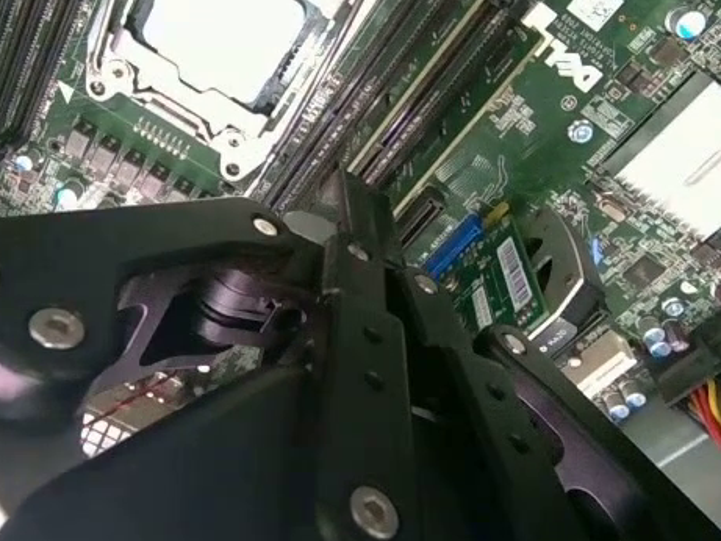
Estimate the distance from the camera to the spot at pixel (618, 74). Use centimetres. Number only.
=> 20.5
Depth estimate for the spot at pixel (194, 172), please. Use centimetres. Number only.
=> 23.1
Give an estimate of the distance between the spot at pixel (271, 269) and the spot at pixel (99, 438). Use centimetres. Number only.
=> 17.8
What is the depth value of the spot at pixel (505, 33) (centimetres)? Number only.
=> 19.4
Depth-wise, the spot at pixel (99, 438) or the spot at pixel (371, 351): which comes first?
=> spot at pixel (371, 351)
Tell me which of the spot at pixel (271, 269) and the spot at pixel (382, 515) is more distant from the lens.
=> spot at pixel (271, 269)
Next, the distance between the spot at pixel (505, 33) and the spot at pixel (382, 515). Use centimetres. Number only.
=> 16.7
